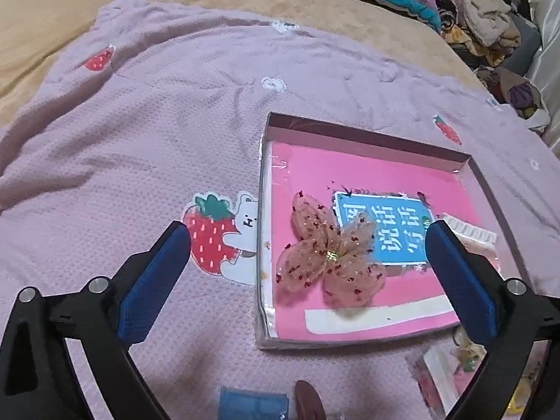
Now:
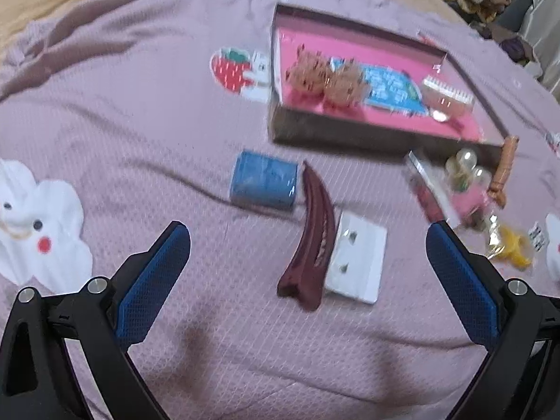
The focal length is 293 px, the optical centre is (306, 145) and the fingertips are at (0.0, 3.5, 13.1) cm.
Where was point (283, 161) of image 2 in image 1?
[273, 394]
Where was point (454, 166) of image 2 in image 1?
[464, 337]
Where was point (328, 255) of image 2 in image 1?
out of view
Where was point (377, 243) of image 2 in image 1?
out of view
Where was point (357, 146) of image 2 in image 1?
[359, 344]
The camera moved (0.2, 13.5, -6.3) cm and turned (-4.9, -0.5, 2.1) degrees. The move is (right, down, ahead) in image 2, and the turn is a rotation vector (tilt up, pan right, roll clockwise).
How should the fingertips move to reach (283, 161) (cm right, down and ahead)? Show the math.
In image 1: (273, 394)
Lens distortion: too large to triangulate
Estimated depth: about 20.5 cm
Right of the camera = (x - centre x) * depth / focal length = (283 - 306) * 20.5 / 293 = -1.6 cm
Down from the camera = (y - centre y) * depth / focal length = (161 - 145) * 20.5 / 293 = 1.1 cm
From the fingertips = (right, down, depth) - fingertips = (-1.6, 1.1, 20.5) - (0.0, 3.5, 13.1) = (-1.6, -2.4, 7.4) cm
Between the fingers? no
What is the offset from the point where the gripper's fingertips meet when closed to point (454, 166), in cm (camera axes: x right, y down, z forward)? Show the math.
In image 1: (464, 337)
Lens distortion: too large to triangulate
Estimated depth: about 27.5 cm
Right of the camera: about 15.3 cm
Down from the camera: about 2.1 cm
From the fingertips = (right, down, depth) - fingertips = (15.3, 2.1, 27.5) - (0.0, 3.5, 13.1) = (15.3, -1.4, 14.4) cm
Between the fingers? no
